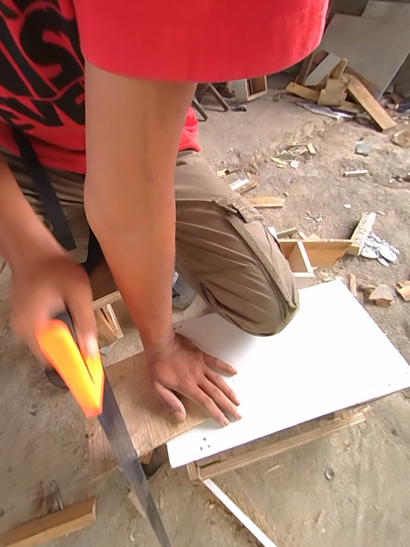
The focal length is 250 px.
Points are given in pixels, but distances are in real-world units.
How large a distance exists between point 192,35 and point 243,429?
1.438 ft

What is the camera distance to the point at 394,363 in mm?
426

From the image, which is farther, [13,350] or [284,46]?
[13,350]

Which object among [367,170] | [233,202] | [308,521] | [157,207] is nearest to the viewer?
[157,207]

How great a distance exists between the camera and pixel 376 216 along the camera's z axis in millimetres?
1068

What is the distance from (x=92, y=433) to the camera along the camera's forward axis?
0.358 metres

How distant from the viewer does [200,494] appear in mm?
528

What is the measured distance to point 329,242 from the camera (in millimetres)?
755

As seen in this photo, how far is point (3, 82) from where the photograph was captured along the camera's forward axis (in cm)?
17.9

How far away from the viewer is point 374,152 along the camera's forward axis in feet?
4.660

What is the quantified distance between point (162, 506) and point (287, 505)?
0.261m

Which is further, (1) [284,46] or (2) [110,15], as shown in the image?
(1) [284,46]

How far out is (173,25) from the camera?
0.117m

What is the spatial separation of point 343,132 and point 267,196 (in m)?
0.870

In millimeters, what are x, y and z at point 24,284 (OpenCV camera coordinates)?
(-173, 11, 236)

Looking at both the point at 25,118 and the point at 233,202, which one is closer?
the point at 25,118

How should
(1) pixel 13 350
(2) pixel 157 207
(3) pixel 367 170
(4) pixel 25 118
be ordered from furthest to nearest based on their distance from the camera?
(3) pixel 367 170, (1) pixel 13 350, (4) pixel 25 118, (2) pixel 157 207

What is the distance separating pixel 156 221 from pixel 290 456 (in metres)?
0.637

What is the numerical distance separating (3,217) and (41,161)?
168mm

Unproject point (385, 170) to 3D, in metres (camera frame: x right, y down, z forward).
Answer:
(0.969, -0.553, 1.315)

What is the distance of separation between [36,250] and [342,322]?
0.536 m

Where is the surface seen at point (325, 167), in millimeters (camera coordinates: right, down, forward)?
(650, -569, 1322)

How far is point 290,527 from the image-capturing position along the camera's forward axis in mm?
499
